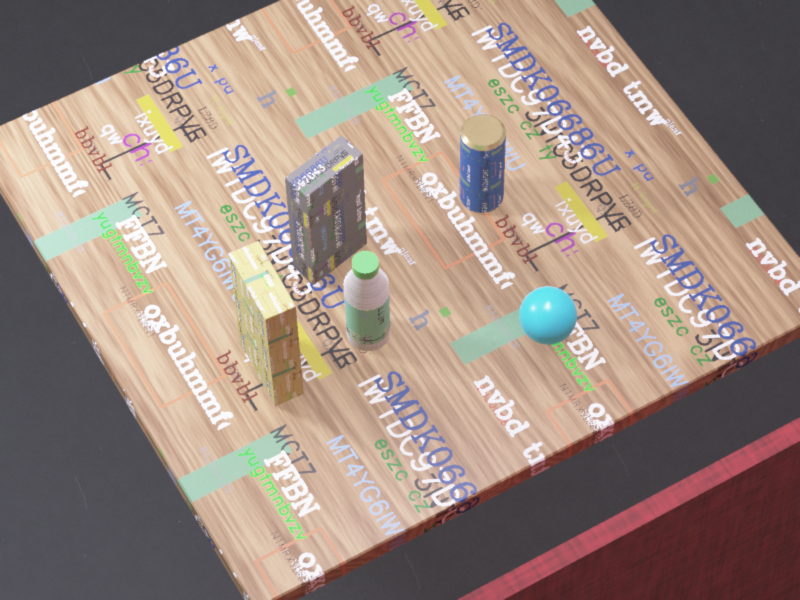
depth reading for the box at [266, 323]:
265 centimeters
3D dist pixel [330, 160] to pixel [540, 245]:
30 centimeters
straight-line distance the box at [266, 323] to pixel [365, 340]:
20 centimeters
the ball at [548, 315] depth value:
279 centimeters
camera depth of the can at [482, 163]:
285 centimeters
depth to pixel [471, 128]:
284 centimeters
